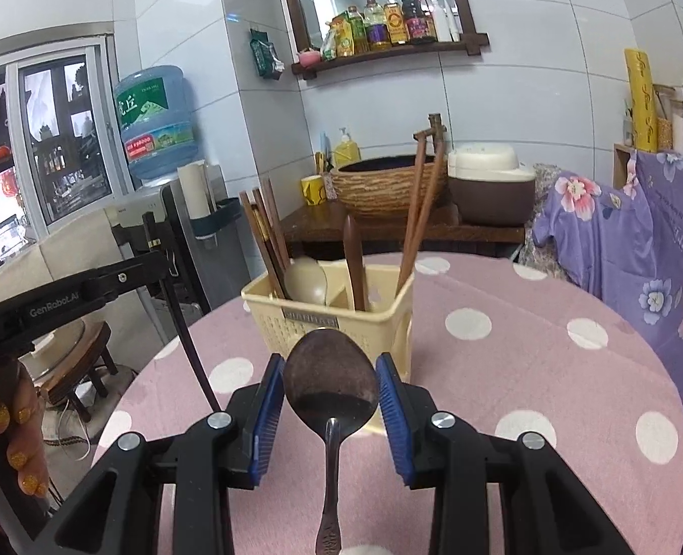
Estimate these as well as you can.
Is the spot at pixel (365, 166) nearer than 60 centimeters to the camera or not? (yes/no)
No.
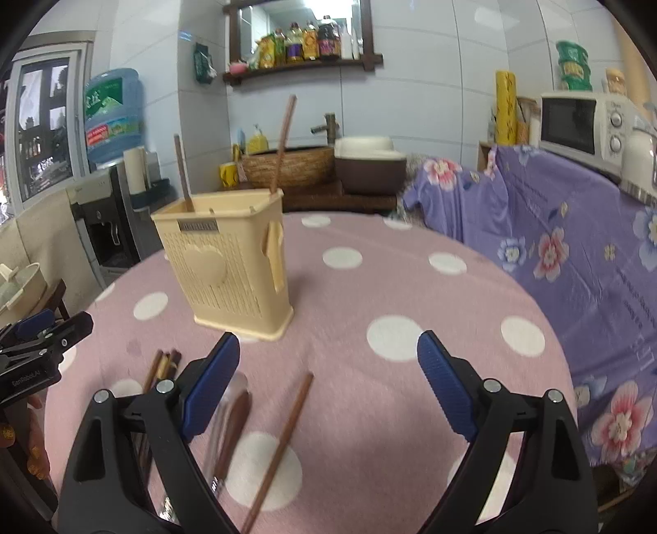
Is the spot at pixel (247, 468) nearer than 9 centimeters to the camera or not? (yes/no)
No.
